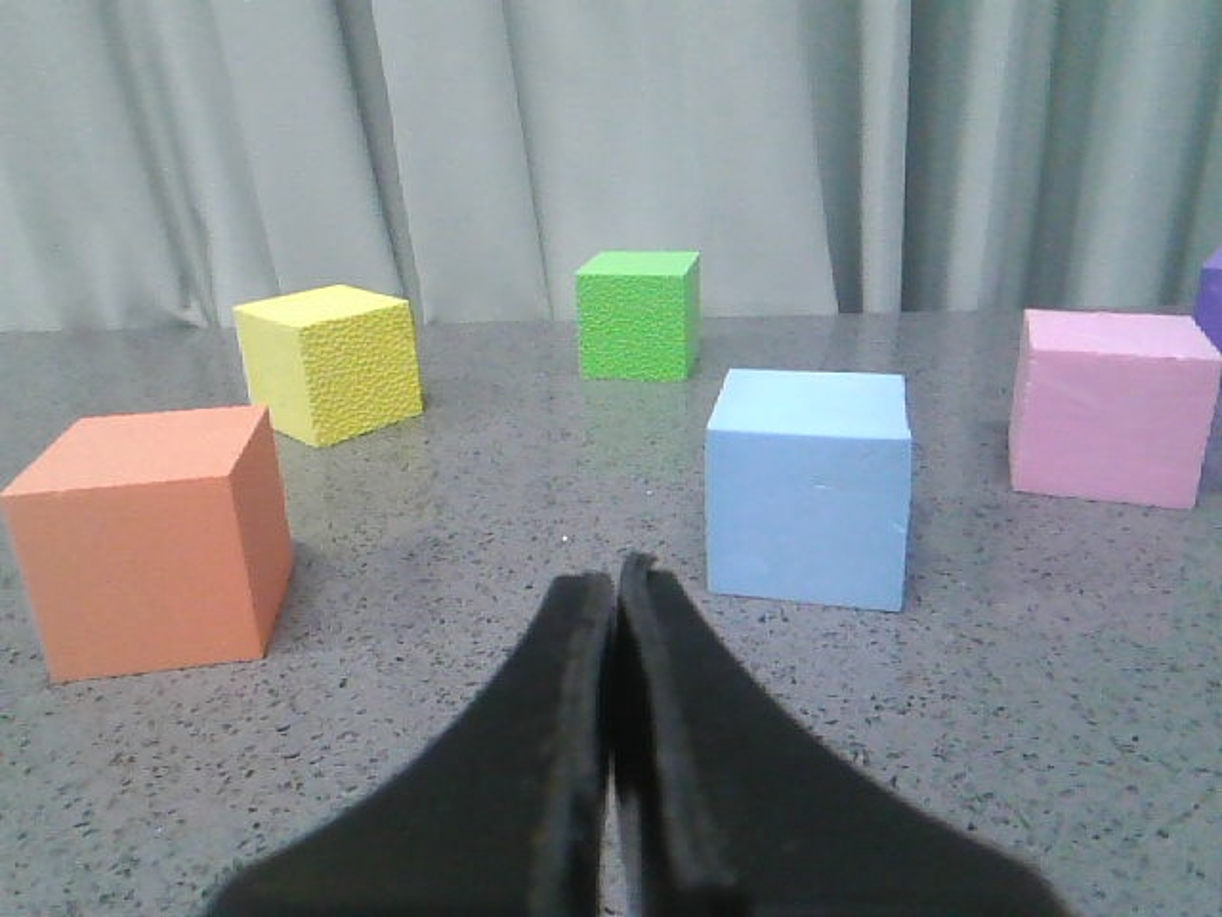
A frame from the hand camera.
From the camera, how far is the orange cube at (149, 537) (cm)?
~27cm.
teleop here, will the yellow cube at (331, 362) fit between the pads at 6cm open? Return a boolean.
False
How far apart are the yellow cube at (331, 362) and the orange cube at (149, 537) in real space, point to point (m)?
~0.18m.
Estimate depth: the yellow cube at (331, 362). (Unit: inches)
~17in.
